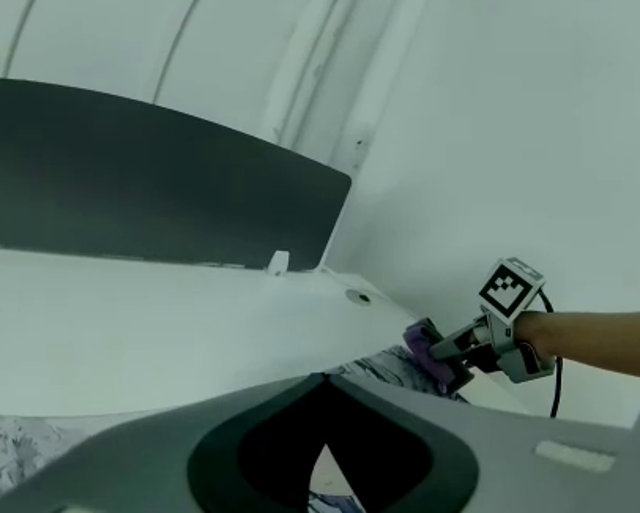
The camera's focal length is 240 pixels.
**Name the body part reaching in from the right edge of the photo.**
A person's forearm

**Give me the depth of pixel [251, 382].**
Around 24.4 centimeters.

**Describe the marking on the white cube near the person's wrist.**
A black-and-white square fiducial pattern

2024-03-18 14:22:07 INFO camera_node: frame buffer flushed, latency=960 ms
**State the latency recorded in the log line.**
The recorded latency is 960 ms.

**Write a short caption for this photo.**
Gripper at work beside a white desk

